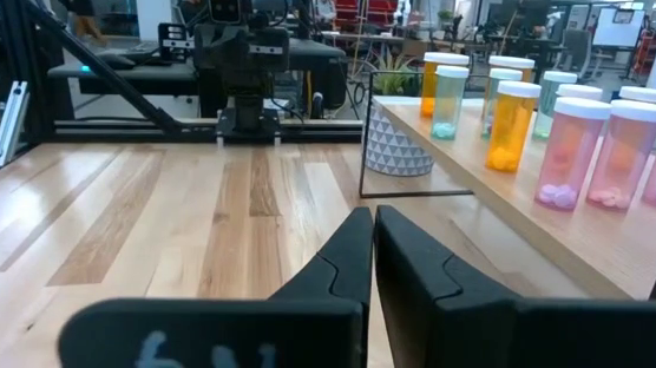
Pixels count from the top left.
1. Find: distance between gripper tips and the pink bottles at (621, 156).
7.2 inches
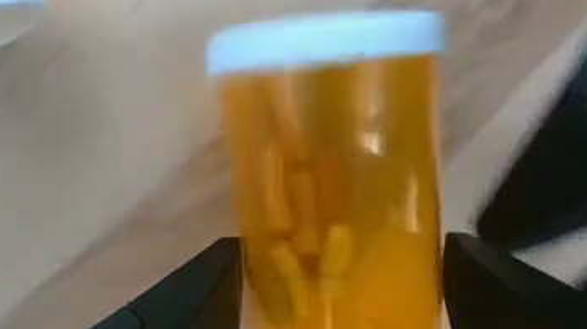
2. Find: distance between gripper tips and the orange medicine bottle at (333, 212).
0.8 inches
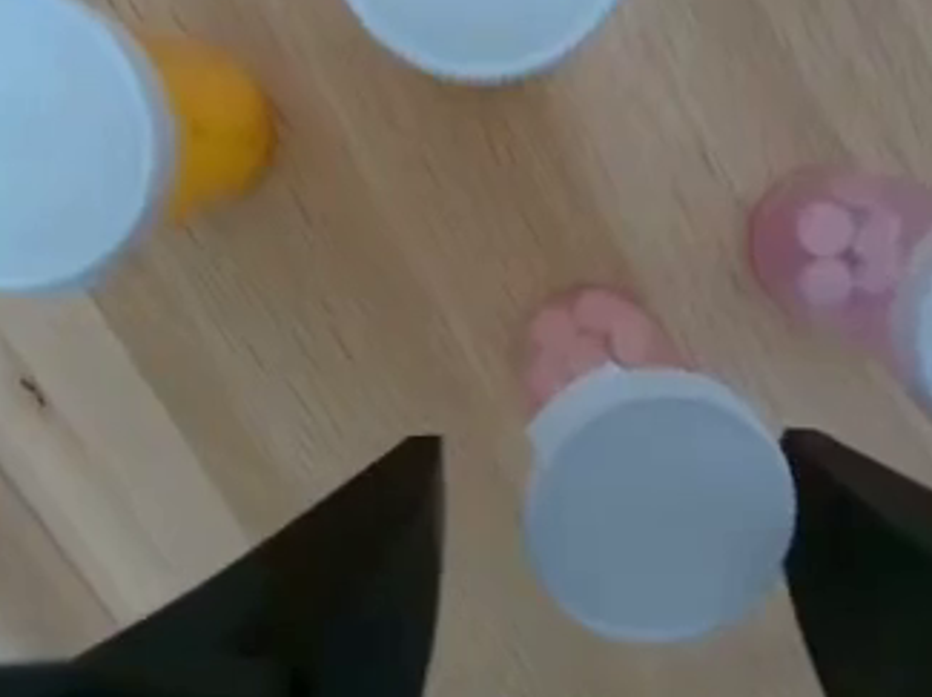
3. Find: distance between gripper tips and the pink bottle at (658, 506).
0.8 inches
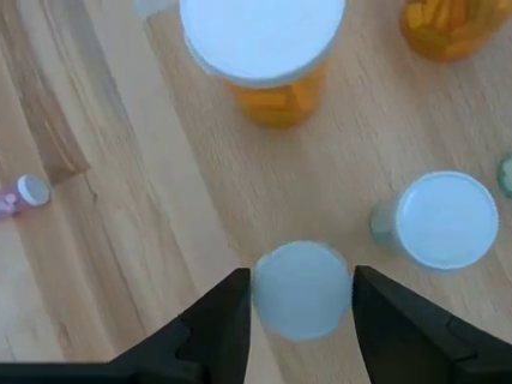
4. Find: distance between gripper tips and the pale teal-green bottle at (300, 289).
0.3 inches
